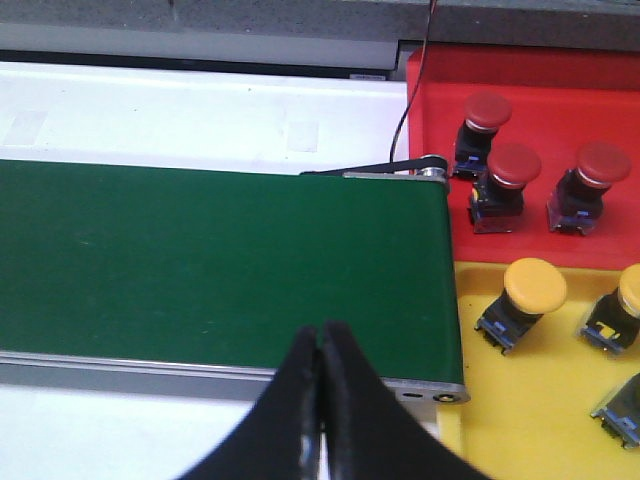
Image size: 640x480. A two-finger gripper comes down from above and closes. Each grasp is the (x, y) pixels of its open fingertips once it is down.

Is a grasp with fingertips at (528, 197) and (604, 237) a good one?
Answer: No

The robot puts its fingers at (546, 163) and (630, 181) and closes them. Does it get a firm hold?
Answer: Yes

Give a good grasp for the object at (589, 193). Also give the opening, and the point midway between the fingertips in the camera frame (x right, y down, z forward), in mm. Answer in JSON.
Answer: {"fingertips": [[551, 166], [625, 204]], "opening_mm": 59, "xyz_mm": [210, -34, 385]}

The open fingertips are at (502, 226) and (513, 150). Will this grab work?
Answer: Yes

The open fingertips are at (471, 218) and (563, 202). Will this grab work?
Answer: No

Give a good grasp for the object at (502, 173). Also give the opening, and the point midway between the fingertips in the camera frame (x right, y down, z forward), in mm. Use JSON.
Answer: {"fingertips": [[466, 172], [541, 200]], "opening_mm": 59, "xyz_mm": [146, -33, 388]}

